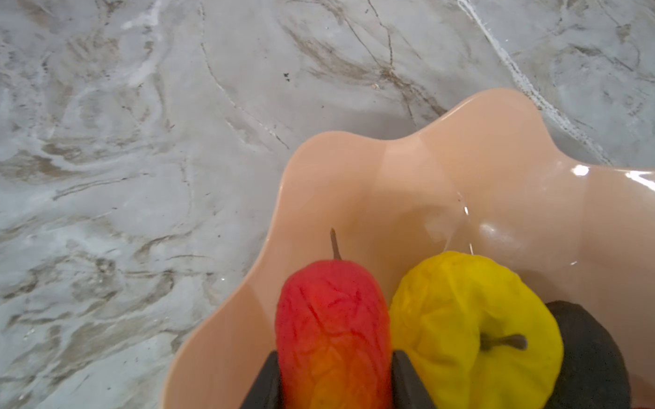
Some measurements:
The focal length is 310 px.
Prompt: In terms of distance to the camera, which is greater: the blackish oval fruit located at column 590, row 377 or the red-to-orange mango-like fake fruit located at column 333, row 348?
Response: The blackish oval fruit.

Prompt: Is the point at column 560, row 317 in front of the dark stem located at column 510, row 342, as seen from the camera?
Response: No.

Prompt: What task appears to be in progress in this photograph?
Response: A gripper appears to be picking up an artificial fruit from a bowl or placing one into it.

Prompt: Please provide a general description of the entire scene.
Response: A peach-coloured bowl with a wavy rim rests on a marble-patterned surface. Two dark gripper fingers are positioned on either side of a red-to-orange artificial fruit with a stem. A yellow fruit-like item and a dark rounded item are also in the bowl.

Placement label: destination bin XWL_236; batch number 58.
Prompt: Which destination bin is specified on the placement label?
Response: The specified destination bin is XWL_236.

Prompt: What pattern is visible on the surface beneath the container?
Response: The surface has a marble-like pattern of grey and white with brownish veins.

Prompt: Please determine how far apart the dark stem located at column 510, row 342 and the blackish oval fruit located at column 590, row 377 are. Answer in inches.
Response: Roughly 2.1 in.

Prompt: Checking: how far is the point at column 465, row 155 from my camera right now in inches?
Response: Roughly 6.2 in.

